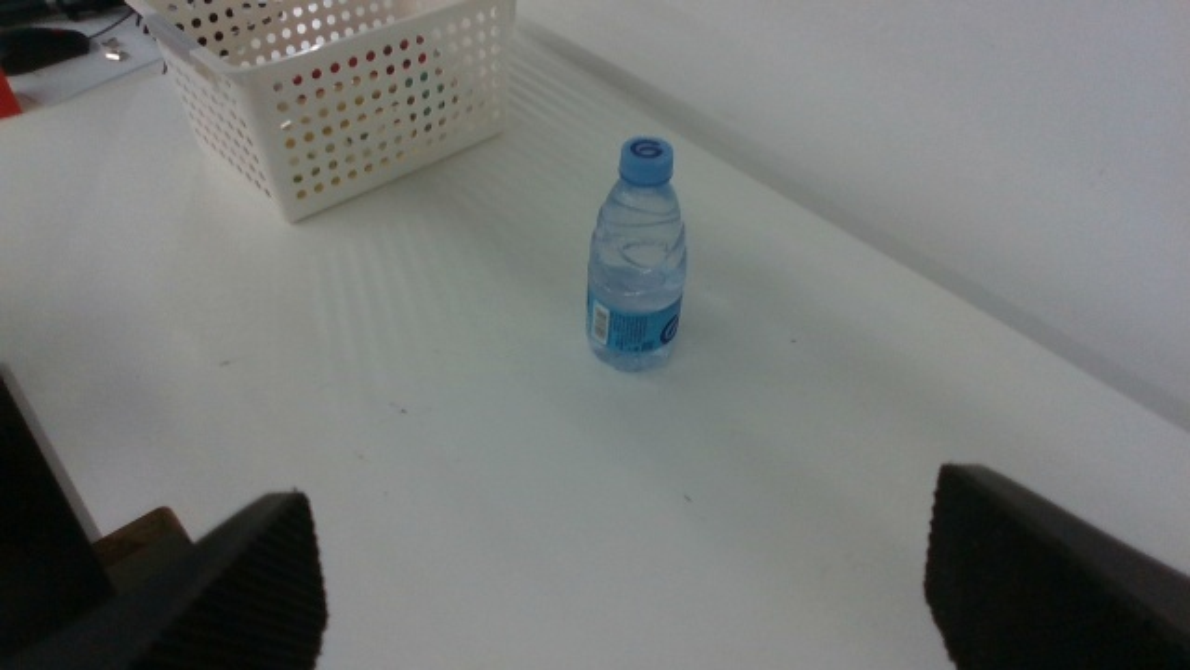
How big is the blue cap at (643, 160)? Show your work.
Real span ~ 3.1 cm
Opposite edges: (620, 160), (672, 160)
Span in pixels = 672 - 620 = 52 px
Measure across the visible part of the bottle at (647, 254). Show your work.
Real span ~ 6.1 cm
Opposite edges: (590, 254), (685, 254)
Span in pixels = 685 - 590 = 95 px
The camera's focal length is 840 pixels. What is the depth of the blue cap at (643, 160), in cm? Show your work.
Distance = focal length * real span / span in pixels = 840 * 3.1 / 52 = 50.1 cm
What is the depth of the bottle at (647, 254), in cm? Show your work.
Distance = focal length * real span / span in pixels = 840 * 6.1 / 95 = 53.9 cm
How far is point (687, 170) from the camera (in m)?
0.766
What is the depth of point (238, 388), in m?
0.580
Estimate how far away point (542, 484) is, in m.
0.522
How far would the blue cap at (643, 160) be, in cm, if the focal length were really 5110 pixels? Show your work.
Distance = focal length * real span / span in pixels = 5110 * 3.1 / 52 = 304.6 cm
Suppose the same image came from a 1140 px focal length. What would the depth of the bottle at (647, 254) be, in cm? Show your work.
Distance = focal length * real span / span in pixels = 1140 * 6.1 / 95 = 73.2 cm
